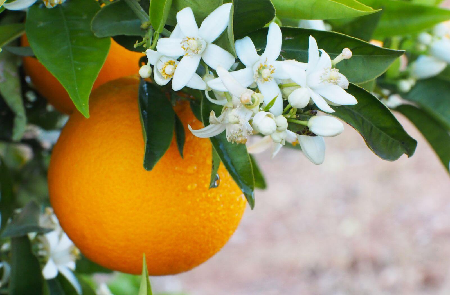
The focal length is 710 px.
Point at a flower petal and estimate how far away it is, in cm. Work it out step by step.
Location: (215, 23)
Opposite edges: (203, 39), (230, 3)
Size in the image = √((230 − 203)² + (39 − 3)²) = 45 px
True size ≈ 1.6 cm
Depth = focal length × true size / size in the image = 710 × 1.6 / 45 = 25.2 cm
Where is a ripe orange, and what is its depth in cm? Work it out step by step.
Location: (136, 192)
Opposite edges: (63, 130), (215, 252)
Size in the image = √((215 − 63)² + (252 − 130)²) = 195 px
True size ≈ 9.1 cm
Depth = focal length × true size / size in the image = 710 × 9.1 / 195 = 33.1 cm
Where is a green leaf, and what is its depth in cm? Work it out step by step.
Location: (334, 45)
Opposite edges: (252, 33), (389, 64)
Size in the image = √((389 − 252)² + (64 − 33)²) = 140 px
True size ≈ 5.8 cm
Depth = focal length × true size / size in the image = 710 × 5.8 / 140 = 29.4 cm
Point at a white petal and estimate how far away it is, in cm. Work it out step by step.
Location: (238, 76)
Opposite edges: (209, 86), (253, 74)
Size in the image = √((253 − 209)² + (86 − 74)²) = 46 px
True size ≈ 1.6 cm
Depth = focal length × true size / size in the image = 710 × 1.6 / 46 = 24.7 cm
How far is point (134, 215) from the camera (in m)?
0.324
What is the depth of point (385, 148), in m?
0.275
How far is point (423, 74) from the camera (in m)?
0.427
